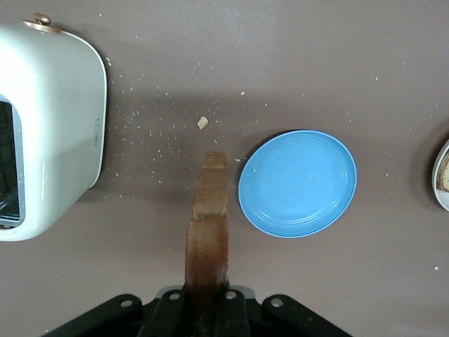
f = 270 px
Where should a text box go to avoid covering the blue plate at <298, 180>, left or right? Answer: left
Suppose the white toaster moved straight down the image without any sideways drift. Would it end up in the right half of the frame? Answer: no
